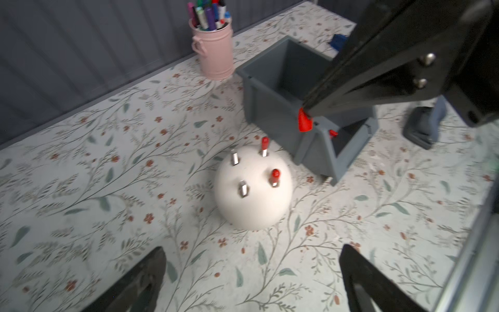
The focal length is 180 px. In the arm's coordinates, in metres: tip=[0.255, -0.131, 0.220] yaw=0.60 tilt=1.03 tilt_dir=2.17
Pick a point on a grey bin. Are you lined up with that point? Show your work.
Grey bin: pixel (279, 75)
Spot straight below the gripper: (249, 267)
Offset right in the picture ≈ 0.072 m
Offset up in the picture ≈ 0.371 m
Picture right, in the arm's axes = (cos(yaw), sin(yaw)) = (cos(0.60), sin(0.60)) = (0.825, 0.565)
Picture up, in the arm's axes = (-sin(yaw), cos(yaw)) = (-0.565, 0.825)
Move = offset right * picture right + offset up * picture up = 0.072 * (0.825, 0.565) + 0.371 * (-0.565, 0.825) = (-0.150, 0.347) m
Target = tip + move = (0.255, -0.131) + (-0.150, 0.347) = (0.105, 0.216) m
Distance to move = sqrt((-0.150)^2 + 0.347^2) = 0.378 m
Lined up (within 0.02 m)? 0.378 >= 0.02, so no
